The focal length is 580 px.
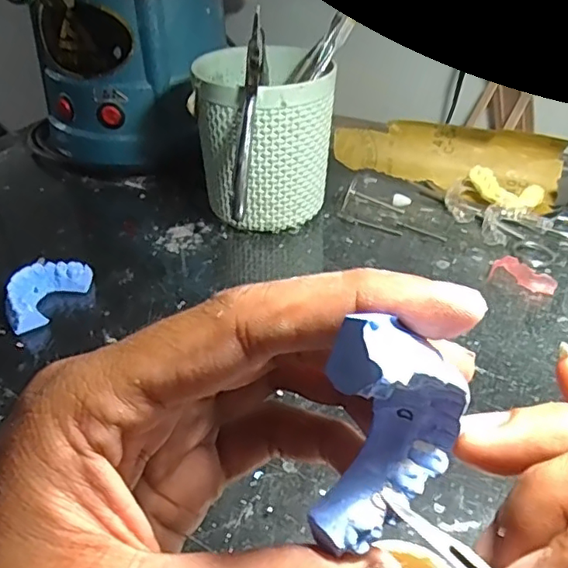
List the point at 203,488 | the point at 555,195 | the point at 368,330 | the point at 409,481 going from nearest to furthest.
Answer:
the point at 368,330 → the point at 409,481 → the point at 203,488 → the point at 555,195

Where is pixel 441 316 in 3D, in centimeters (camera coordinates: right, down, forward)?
(3.2, 0.7, 11.7)

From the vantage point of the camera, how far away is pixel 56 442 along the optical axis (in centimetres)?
12.2

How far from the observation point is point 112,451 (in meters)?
0.126

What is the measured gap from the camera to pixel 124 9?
1.426ft

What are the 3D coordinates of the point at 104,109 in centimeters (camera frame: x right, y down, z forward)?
(-14.6, -14.1, 47.1)

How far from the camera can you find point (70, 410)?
0.123 meters

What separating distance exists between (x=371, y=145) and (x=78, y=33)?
24.8 centimetres

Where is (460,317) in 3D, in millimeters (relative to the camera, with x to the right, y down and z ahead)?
(36, 7, 118)

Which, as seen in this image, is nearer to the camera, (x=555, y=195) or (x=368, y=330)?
(x=368, y=330)

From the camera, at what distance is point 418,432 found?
5.35 inches

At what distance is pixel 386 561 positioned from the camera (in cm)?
13.5

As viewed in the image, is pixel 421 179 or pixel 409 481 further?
pixel 421 179

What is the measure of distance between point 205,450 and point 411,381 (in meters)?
0.077

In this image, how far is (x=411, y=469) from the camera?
0.135m

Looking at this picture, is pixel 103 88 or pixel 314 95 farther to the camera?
pixel 103 88

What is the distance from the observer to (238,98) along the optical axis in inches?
14.22

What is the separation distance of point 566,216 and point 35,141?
1.536 feet

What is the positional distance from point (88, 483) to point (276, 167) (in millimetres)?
296

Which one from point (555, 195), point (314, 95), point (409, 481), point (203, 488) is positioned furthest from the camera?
point (555, 195)

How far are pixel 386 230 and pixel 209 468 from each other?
11.70 inches

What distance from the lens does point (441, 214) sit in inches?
17.62

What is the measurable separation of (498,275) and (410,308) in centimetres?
29.0
